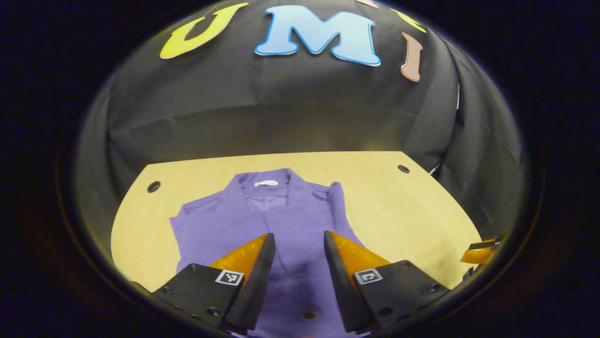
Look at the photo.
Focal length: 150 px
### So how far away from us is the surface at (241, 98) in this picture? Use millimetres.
392 millimetres

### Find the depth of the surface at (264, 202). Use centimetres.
32.8 centimetres

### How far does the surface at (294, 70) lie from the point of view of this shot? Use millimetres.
350 millimetres

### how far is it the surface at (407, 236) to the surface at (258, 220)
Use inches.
13.7 inches

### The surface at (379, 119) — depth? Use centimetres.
51.3 centimetres

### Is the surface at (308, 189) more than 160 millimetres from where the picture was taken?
Yes

